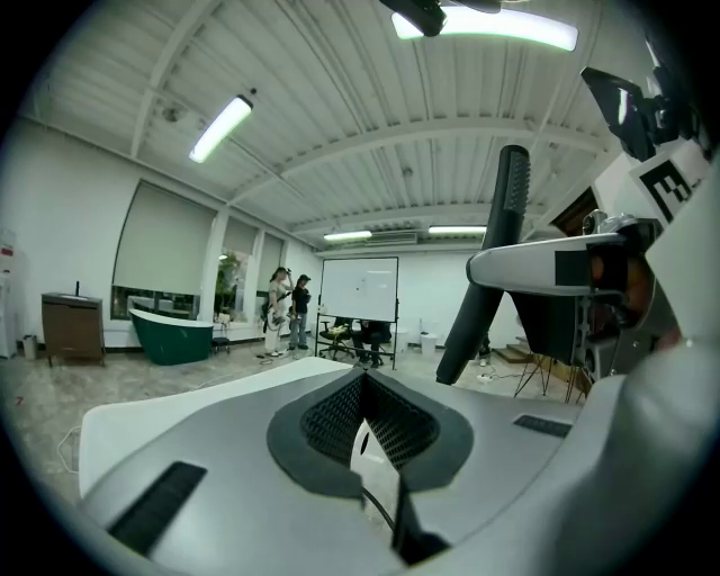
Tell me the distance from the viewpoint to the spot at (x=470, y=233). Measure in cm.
351.0 centimetres
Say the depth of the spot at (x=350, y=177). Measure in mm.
2235 millimetres
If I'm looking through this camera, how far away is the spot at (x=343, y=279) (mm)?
2448 millimetres
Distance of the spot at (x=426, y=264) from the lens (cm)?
404.9 centimetres
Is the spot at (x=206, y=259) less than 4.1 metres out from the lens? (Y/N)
Y
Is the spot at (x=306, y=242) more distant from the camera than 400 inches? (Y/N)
N
